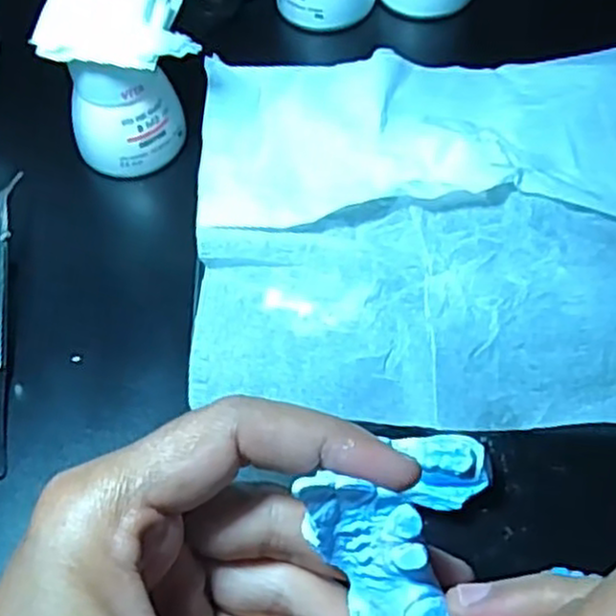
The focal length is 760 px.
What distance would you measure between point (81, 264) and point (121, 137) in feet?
0.196

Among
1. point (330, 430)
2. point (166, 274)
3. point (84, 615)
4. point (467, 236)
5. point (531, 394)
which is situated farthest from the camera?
point (166, 274)

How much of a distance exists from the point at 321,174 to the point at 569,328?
114 mm

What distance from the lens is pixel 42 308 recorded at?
1.059ft

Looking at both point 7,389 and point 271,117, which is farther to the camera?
point 271,117

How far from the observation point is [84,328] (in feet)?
1.071

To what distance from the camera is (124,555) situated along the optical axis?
0.165 m

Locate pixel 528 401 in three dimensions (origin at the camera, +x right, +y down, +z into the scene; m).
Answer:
(0.079, 0.035, 0.280)

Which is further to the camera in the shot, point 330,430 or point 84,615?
point 330,430

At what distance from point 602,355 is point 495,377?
3.8 centimetres

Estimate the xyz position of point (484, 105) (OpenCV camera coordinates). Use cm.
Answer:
(7.3, -8.4, 33.8)

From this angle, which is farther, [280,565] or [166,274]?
[166,274]

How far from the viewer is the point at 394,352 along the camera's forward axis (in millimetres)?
282

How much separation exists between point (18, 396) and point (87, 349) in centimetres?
3.9

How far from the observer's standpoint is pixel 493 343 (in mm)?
281

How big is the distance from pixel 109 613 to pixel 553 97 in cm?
27.4

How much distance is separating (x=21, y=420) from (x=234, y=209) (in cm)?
11.8

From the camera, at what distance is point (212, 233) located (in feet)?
0.968

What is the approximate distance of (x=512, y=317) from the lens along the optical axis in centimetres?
28.5

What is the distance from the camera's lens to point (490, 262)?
0.299m

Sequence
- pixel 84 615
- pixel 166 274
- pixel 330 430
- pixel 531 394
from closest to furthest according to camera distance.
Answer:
1. pixel 84 615
2. pixel 330 430
3. pixel 531 394
4. pixel 166 274

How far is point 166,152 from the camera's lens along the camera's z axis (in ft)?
1.137

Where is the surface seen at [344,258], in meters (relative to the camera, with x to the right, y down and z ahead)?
(0.013, -0.018, 0.294)
